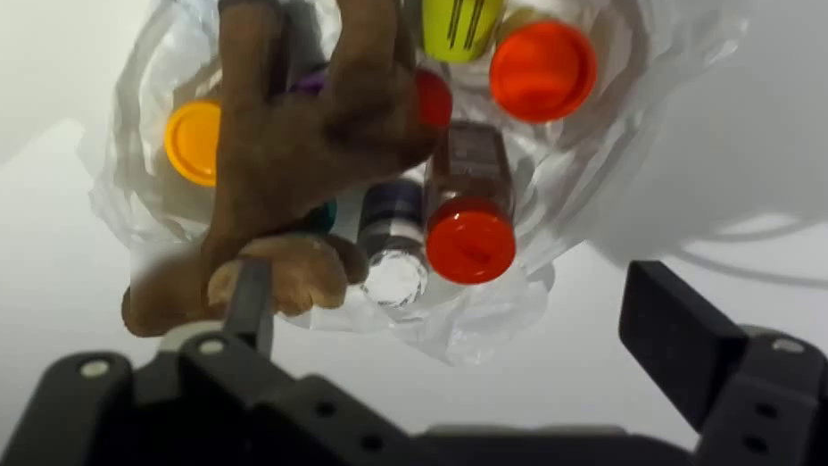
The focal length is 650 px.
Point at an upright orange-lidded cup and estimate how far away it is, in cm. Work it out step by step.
Location: (542, 70)
Edge pixels: (489, 72), (596, 72)
Apparent size = 596 - 489 = 107 px
Physical size ~ 5.3 cm
Distance = focal length * physical size / apparent size = 650 * 5.3 / 107 = 32.2 cm
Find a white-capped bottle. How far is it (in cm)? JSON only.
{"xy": [396, 276], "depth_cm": 37.4}
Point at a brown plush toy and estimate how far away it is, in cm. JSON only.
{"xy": [289, 152], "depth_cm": 28.7}
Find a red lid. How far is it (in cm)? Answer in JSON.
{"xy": [435, 100], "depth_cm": 36.5}
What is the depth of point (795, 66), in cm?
36.4
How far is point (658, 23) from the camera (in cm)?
33.9
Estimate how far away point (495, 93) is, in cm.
34.2
